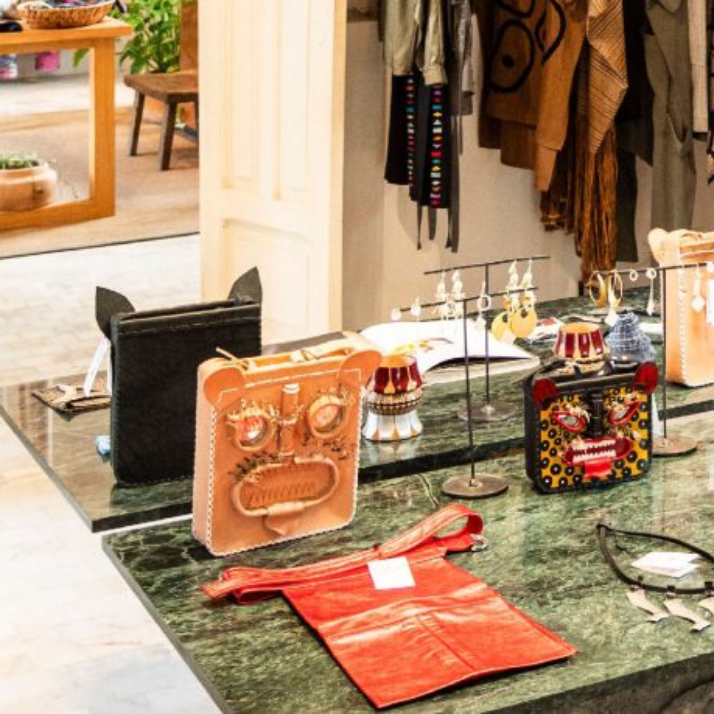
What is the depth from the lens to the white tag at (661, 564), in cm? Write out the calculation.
Edges: (632, 563), (698, 566)
True size across the view ≈ 8.4 cm
Size in the image = √((698 − 632)² + (566 − 563)²) = 66 px
Focal length ≈ 1800 px
Distance from the camera = focal length × true size / size in the image = 1800 × 8.4 / 66 = 229.1 cm
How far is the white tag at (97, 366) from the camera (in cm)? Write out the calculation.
Edges: (102, 333), (97, 394)
True size across the view ≈ 9.7 cm
Size in the image = √((102 − 97)² + (394 − 333)²) = 61 px
Distance from the camera = focal length × true size / size in the image = 1800 × 9.7 / 61 = 286.2 cm
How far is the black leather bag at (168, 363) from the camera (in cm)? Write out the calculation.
Edges: (254, 268), (119, 484)
True size across the view ≈ 35.4 cm
Size in the image = √((254 − 119)² + (484 − 268)²) = 255 px
Distance from the camera = focal length × true size / size in the image = 1800 × 35.4 / 255 = 249.9 cm
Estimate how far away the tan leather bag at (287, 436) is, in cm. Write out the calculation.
Edges: (285, 353), (285, 542)
True size across the view ≈ 24.6 cm
Size in the image = 542 − 353 = 189 px
Distance from the camera = focal length × true size / size in the image = 1800 × 24.6 / 189 = 234.3 cm
